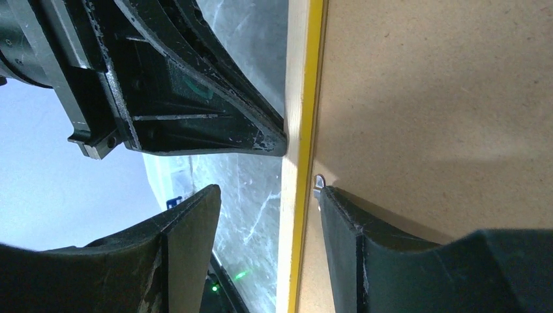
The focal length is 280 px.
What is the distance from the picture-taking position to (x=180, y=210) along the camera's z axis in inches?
4.08

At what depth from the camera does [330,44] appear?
4.91 inches

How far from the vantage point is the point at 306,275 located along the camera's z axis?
19.7cm

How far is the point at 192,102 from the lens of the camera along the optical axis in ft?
0.484

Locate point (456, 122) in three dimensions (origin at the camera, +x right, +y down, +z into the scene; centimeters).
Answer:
(5.6, -1.0, 9.1)

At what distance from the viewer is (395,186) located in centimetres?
11.6

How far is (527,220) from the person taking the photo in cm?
8.2

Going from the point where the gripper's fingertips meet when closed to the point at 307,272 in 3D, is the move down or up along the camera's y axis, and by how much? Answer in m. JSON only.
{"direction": "down", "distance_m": 0.062}

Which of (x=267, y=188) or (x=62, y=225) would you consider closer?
(x=267, y=188)

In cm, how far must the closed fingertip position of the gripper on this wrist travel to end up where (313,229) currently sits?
4.5

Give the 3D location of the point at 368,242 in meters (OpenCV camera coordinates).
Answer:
(0.022, 0.022, 0.071)

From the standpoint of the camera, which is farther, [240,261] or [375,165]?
[240,261]

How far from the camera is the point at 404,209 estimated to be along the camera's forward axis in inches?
4.54

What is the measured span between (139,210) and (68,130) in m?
0.233

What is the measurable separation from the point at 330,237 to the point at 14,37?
16.5 cm

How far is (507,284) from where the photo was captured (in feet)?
0.101

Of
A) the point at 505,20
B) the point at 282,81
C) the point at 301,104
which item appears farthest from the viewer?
the point at 282,81

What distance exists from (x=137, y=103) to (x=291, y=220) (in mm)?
109

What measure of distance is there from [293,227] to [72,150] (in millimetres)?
468

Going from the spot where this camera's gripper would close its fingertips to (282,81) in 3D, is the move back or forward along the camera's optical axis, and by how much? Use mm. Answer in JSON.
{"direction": "forward", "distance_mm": 31}

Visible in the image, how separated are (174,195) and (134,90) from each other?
318mm

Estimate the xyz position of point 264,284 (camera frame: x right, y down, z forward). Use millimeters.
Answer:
(-18, 137, 298)

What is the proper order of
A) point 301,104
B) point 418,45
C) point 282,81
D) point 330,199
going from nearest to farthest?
point 418,45 < point 330,199 < point 301,104 < point 282,81

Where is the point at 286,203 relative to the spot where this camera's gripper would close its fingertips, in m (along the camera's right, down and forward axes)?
(0.009, 0.011, 0.028)

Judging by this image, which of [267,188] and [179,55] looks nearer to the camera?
[179,55]

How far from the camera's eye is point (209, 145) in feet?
0.529

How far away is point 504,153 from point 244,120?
11.1 centimetres
